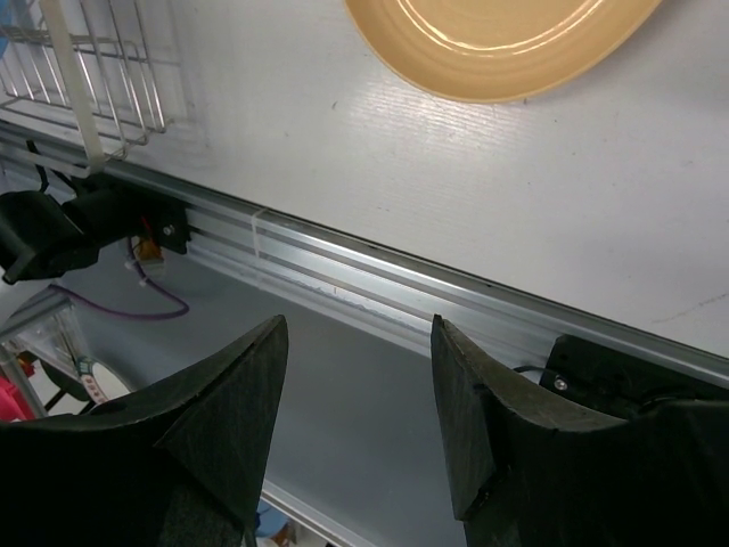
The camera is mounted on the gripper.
the tan plate @ (x=464, y=50) horizontal offset from tool tip: right by 0.061 metres
the tan plate @ (x=464, y=50) forward distance from tips along the gripper's axis: 0.205 metres
